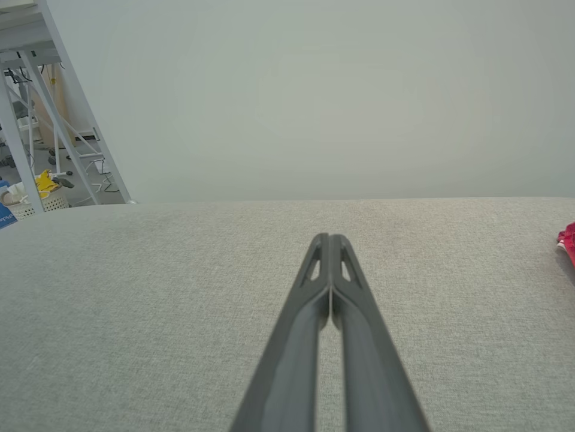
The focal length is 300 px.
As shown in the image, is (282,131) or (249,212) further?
(282,131)

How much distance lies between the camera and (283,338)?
6.5 centimetres

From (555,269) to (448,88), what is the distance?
38.6 cm

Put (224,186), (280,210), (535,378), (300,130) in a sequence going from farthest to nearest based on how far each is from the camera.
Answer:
(224,186), (300,130), (280,210), (535,378)

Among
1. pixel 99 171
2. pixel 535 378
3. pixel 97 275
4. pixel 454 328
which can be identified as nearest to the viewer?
pixel 535 378

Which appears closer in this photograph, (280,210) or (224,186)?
(280,210)

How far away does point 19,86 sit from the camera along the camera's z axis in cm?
232.1

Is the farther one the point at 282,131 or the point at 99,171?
the point at 99,171

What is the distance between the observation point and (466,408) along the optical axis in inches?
6.90

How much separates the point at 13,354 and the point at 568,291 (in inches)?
19.98

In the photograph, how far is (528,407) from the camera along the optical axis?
167mm

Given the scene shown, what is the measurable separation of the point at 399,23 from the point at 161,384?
1.974 feet

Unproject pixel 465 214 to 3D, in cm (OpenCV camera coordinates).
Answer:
(23.9, -0.2, 37.2)

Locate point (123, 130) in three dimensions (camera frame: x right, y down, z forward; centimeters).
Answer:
(-42.0, -21.9, 78.9)

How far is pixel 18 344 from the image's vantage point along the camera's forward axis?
0.951 feet

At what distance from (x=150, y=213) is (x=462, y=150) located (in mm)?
596

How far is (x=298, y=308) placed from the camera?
0.07 meters

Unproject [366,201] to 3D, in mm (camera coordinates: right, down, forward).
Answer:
(122, -22, 449)

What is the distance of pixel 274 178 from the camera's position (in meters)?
0.72

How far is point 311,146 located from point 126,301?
0.47 m

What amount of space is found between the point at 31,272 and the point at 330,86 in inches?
21.81

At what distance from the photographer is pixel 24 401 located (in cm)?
23.8

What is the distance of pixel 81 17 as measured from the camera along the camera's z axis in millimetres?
665
